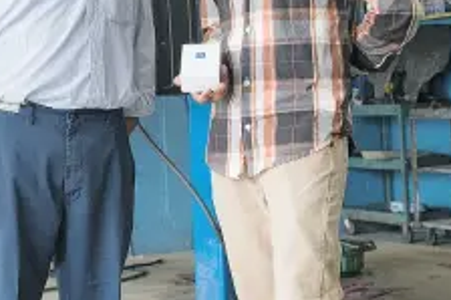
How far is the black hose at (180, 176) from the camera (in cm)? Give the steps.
Edge pixels: (139, 122), (222, 236)
Real span ~ 40.8 cm
Span in the image = sqrt((222 - 139)**2 + (236 - 122)**2) = 141 px
Focal length ~ 1050 px
Distance = focal length * real span / span in the image = 1050 * 40.8 / 141 = 303.8 cm
